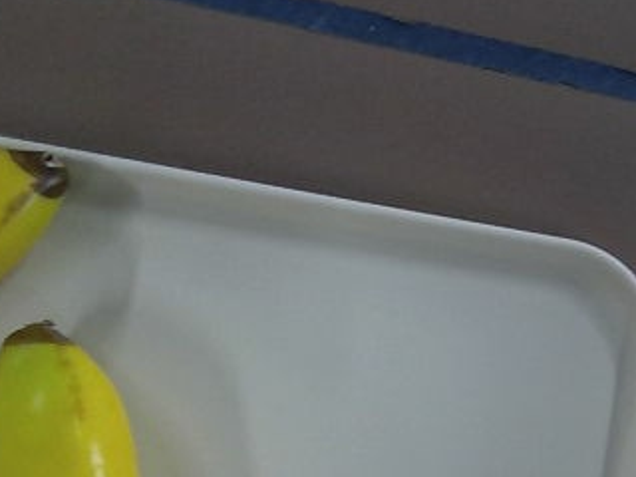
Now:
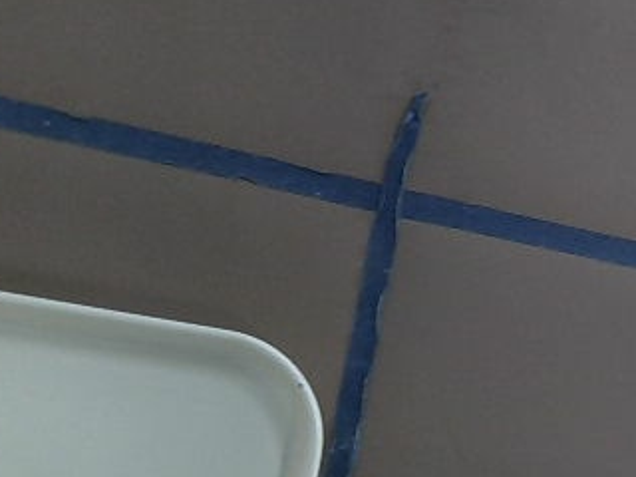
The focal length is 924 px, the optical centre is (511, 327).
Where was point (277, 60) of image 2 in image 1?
out of view
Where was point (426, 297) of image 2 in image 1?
out of view
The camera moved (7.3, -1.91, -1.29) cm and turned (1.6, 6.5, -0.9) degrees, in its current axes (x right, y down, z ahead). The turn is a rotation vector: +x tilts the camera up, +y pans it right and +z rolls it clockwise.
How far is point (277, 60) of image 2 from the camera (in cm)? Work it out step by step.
Match in image 1: out of view, so can't triangulate
Estimated depth ~ 31.0 cm
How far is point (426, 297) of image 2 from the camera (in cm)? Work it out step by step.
Match in image 1: out of view, so can't triangulate
Estimated depth ~ 31.7 cm
